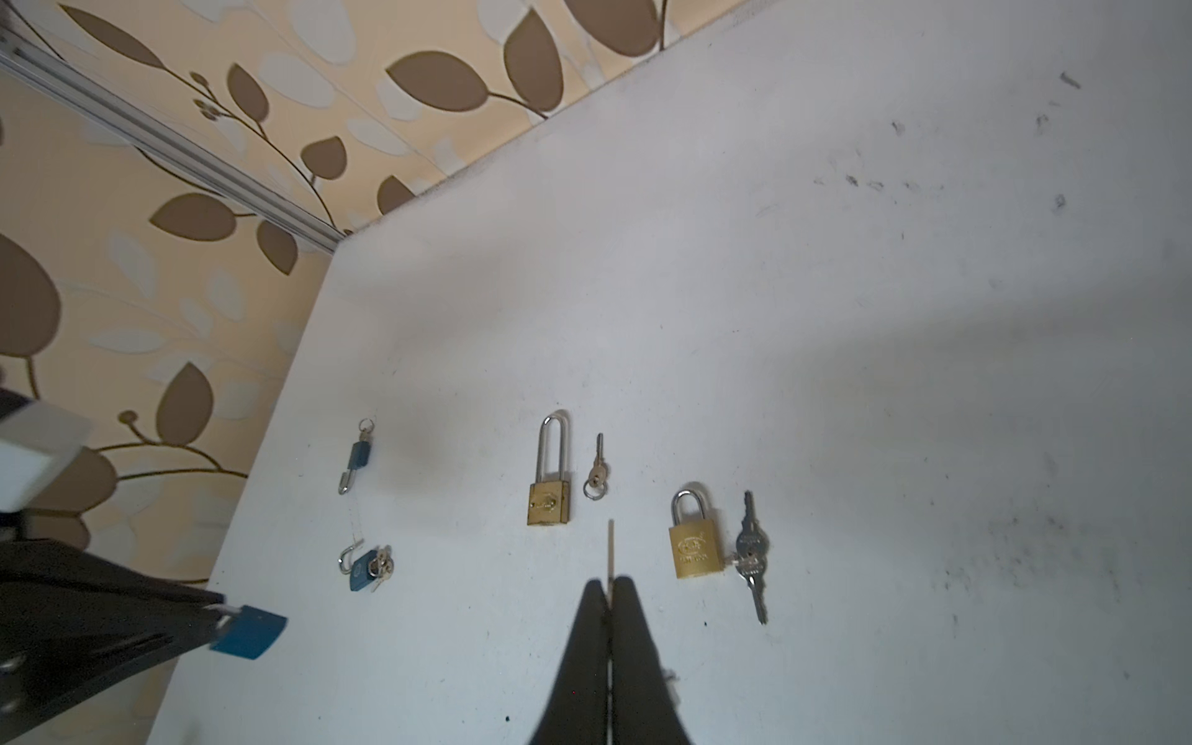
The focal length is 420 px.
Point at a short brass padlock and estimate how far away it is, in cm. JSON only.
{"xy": [693, 536], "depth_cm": 22.2}
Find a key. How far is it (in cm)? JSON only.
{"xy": [598, 477], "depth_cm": 27.6}
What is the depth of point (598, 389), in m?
0.305
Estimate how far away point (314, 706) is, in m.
0.352
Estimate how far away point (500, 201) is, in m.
0.483
